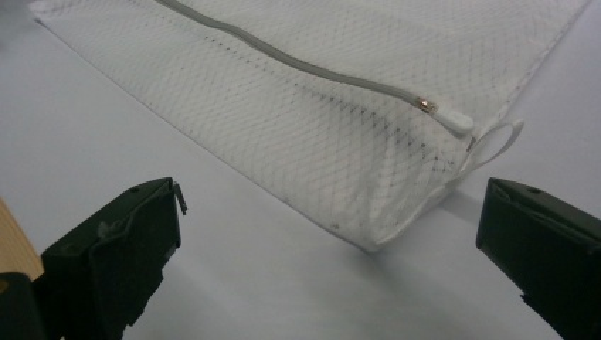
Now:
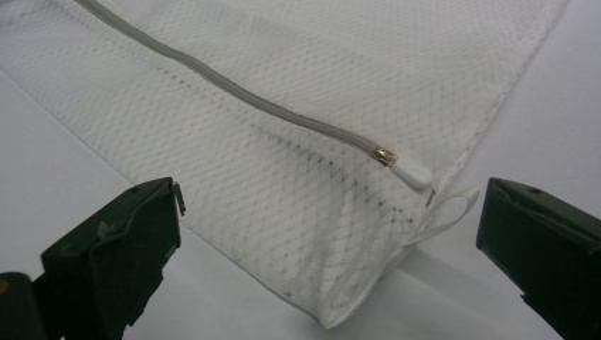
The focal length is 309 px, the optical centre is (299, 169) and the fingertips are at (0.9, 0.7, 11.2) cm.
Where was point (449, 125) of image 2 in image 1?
[489, 79]
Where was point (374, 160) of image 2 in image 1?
[416, 108]
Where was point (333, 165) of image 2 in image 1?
[376, 114]
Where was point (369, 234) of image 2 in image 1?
[413, 171]
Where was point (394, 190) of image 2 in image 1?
[436, 134]
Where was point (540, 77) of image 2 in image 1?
[588, 33]
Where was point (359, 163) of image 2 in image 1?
[401, 112]
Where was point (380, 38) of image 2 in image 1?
[418, 4]
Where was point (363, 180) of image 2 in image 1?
[405, 126]
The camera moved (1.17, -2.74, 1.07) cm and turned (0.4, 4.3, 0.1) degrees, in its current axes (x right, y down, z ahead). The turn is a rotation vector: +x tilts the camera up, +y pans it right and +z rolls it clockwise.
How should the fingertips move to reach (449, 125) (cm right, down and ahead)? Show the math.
Same point in image 1: (489, 79)
Lens distortion: small
Without the rotation = (489, 79) rotated by (-0.4, -4.3, -0.1) degrees = (458, 85)
Disparity in y = 85 - 125 = -40 px
Pixels from centre = 85 - 169 = -84 px
Depth = (focal length * move down - pixels from centre * move ahead) / disparity = (309 * (-2.74) - (-84) * 1.07) / (-40) = (-846.66 - (-89.88)) / (-40) = -756.78 / (-40) = 18.9 cm
Right of the camera = (x - centre x) * depth / focal length = (449 - 299) * 18.9 / 309 = 9.2 cm
Down from the camera = (y - centre y) * depth / focal length = (125 - 169) * 18.9 / 309 = -2.7 cm
From the fingertips = (right, down, depth) - fingertips = (9.2, -2.7, 18.9) - (0.9, 0.7, 11.2) = (8.3, -3.4, 7.7) cm
If I closed now, would that point be between the fingertips? no
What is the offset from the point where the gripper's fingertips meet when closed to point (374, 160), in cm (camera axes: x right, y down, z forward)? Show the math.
Same point in image 1: (416, 108)
Lens distortion: small
Without the rotation = (416, 108) rotated by (-0.4, -4.3, -0.1) degrees = (390, 112)
Disparity in y = 112 - 160 = -48 px
Pixels from centre = 112 - 169 = -57 px
Depth = (focal length * move down - pixels from centre * move ahead) / disparity = (309 * (-2.74) - (-57) * 1.07) / (-48) = (-846.66 - (-60.99)) / (-48) = -785.67 / (-48) = 16.4 cm
Right of the camera = (x - centre x) * depth / focal length = (374 - 299) * 16.4 / 309 = 4.0 cm
Down from the camera = (y - centre y) * depth / focal length = (160 - 169) * 16.4 / 309 = -0.5 cm
From the fingertips = (right, down, depth) - fingertips = (4.0, -0.5, 16.4) - (0.9, 0.7, 11.2) = (3.1, -1.2, 5.2) cm
If I closed now, would that point be between the fingertips? no
